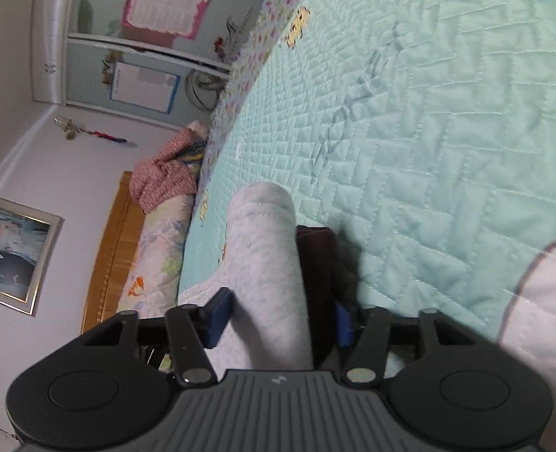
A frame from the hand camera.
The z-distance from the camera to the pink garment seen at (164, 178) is 125 centimeters.
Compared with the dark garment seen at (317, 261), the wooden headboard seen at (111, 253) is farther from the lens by 135 centimeters.
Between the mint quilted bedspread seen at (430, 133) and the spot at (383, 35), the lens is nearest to the mint quilted bedspread seen at (430, 133).
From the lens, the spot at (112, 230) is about 154 centimeters away.
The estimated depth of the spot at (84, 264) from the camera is 151 centimeters.
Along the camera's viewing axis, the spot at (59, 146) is 175 centimeters out.
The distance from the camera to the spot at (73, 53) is 156 centimeters.
